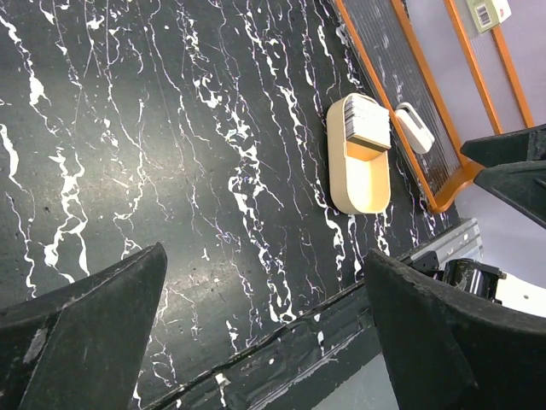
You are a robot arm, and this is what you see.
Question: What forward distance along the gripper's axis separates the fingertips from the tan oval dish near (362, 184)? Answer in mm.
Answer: 308 millimeters

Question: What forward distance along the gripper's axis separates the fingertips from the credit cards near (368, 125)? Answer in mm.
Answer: 342 millimeters

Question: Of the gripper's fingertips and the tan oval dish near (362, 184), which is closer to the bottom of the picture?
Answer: the gripper's fingertips

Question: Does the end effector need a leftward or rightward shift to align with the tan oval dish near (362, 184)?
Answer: right

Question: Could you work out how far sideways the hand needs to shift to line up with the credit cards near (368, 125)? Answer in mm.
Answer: right by 153 millimeters

